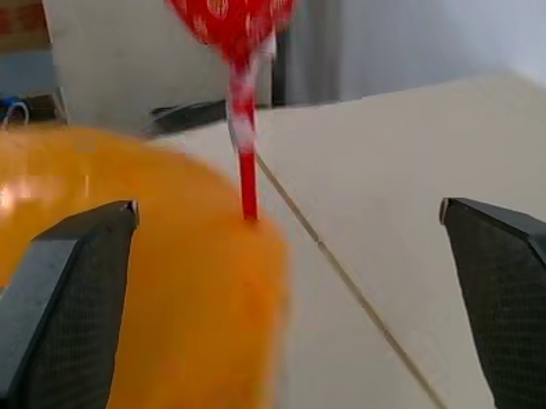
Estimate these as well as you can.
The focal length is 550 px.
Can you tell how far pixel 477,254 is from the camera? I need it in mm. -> 93 mm
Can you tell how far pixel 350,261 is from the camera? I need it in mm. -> 433 mm
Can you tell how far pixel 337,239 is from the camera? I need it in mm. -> 457 mm
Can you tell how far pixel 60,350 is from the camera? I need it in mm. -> 67 mm
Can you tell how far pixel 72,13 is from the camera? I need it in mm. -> 869 mm
